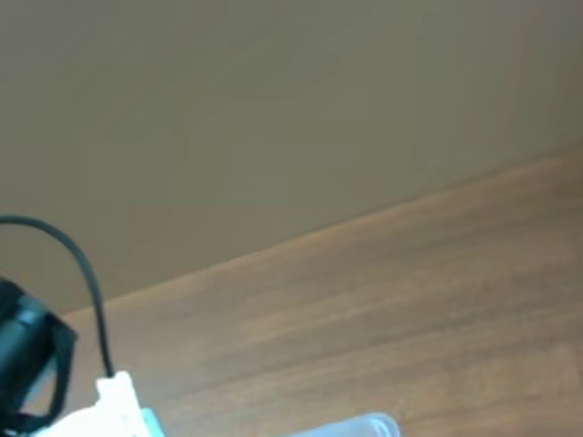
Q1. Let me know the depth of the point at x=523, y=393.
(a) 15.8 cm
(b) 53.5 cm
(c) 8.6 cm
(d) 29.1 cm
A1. (b)

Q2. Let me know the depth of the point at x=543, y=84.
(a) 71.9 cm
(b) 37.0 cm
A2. (a)

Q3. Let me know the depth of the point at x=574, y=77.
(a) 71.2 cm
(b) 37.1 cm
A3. (a)

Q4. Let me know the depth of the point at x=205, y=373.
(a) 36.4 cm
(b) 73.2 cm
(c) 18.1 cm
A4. (b)

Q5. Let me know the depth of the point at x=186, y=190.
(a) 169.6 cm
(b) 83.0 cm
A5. (b)

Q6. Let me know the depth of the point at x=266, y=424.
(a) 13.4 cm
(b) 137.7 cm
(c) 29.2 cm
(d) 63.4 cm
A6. (d)

